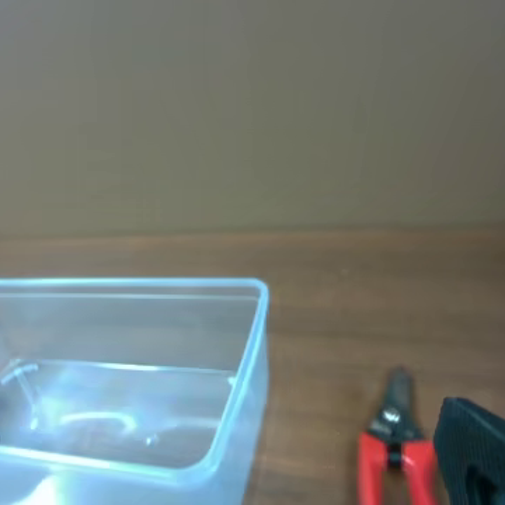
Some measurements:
How far is it, along the gripper's heading, from the fingertips to the pliers located at [394, 448], in m? Digits only.
Answer:
0.157
What left/right and up/down correction puts the pliers located at [394, 448] dead ahead of the jaws, in m? Digits only. Use signs: + is right and down.
Answer:
(0.122, 0.183)
What about the container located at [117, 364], within 0.27 meters of the jaw tips? Return a boolean.
Answer:
false
